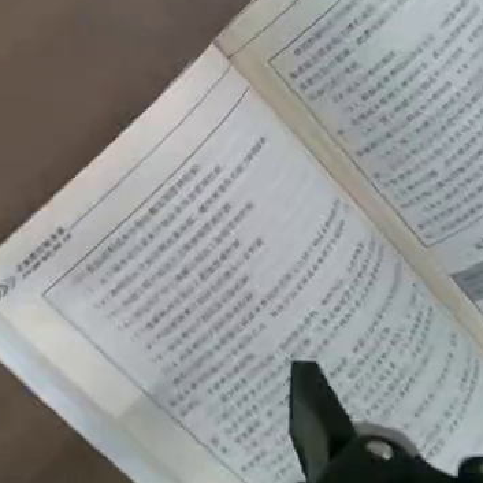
For the fingers to line up with the book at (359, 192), the hand should shift 9.6 centimetres to the right.
To be level with the book, the gripper must still advance 9.7 centimetres.
In image space, the end effector points at the book after moving up.
